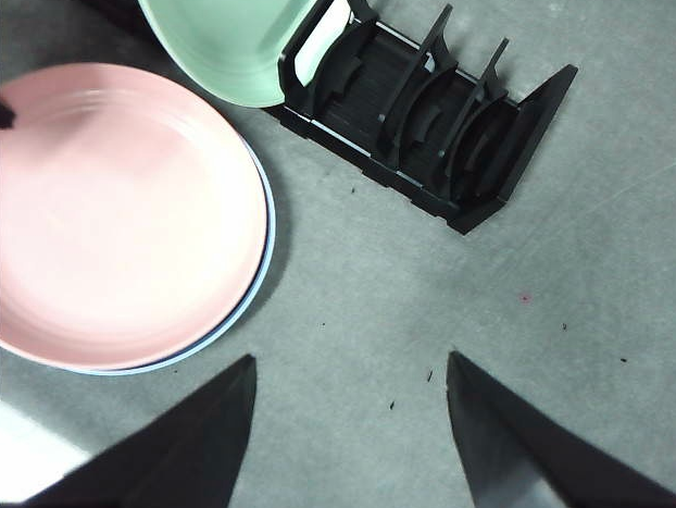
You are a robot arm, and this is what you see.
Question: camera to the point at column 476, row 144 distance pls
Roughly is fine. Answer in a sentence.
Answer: The point at column 476, row 144 is at a depth of 39 cm.

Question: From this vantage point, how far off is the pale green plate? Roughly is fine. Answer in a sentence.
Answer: The pale green plate appears at a camera distance of 34 cm.

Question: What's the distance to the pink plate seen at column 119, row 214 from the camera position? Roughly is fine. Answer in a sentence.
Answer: The scene depth at the pink plate seen at column 119, row 214 is 36 cm.

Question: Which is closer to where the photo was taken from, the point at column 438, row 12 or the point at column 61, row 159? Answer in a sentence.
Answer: Looking at the point at column 438, row 12 and the point at column 61, row 159, what sits nearer the lens is the point at column 61, row 159.

